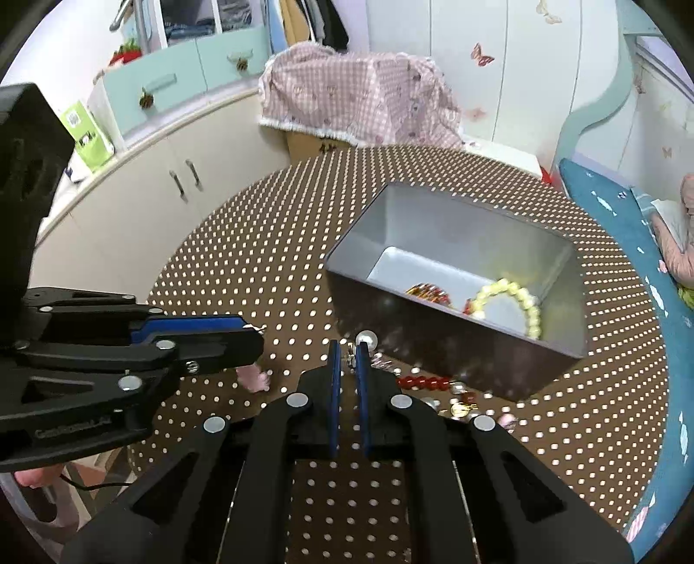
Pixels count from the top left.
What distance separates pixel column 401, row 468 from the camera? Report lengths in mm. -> ~123 mm
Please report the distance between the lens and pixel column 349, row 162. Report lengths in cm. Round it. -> ~36 cm
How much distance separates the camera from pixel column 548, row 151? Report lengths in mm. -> ~1026 mm
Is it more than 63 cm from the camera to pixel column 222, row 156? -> yes
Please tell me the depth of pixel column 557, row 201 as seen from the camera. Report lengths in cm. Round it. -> ~27 cm
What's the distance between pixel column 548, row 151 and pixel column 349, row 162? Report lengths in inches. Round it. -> ~55 in
